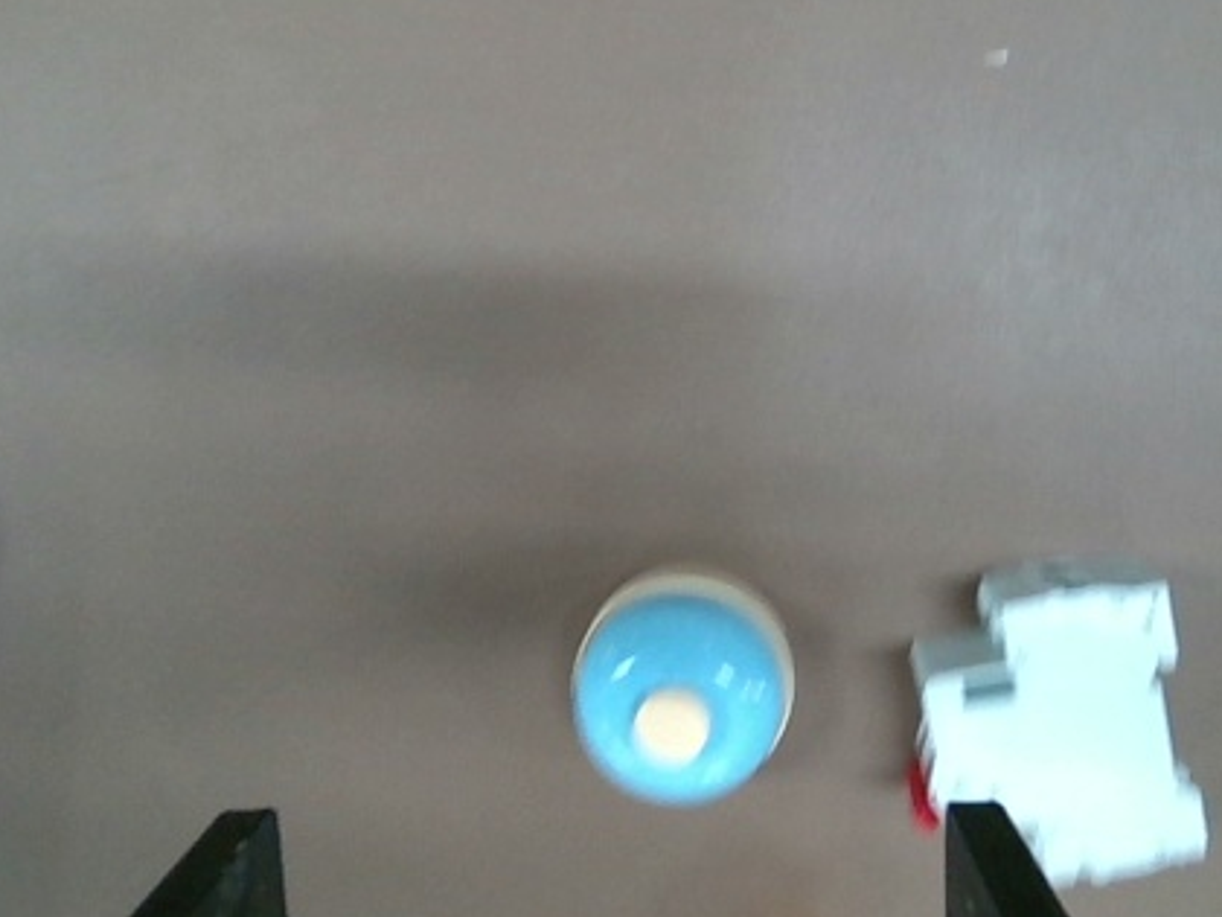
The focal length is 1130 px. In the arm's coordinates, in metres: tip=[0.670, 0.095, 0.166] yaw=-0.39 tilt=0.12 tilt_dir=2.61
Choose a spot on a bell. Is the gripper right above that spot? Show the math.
Bell: pixel (682, 688)
Going straight down, the gripper lands at: (711, 559)
Offset right in the picture ≈ -0.005 m
Offset up in the picture ≈ -0.026 m
Picture right, in the arm's axes = (cos(yaw), sin(yaw)) = (cos(-0.39), sin(-0.39)) = (0.925, -0.380)
Picture up, in the arm's axes = (-sin(yaw), cos(yaw)) = (0.380, 0.925)
Move = offset right × picture right + offset up × picture up = -0.005 × (0.925, -0.380) + (-0.026) × (0.380, 0.925) = (-0.015, -0.022) m
Goal = tip + move = (0.670, 0.095) + (-0.015, -0.022) = (0.655, 0.073) m
Distance to move = √((-0.015)² + (-0.022)²) = 0.027 m
Lined up (within 0.02 m)? 0.027 ≥ 0.02, so no
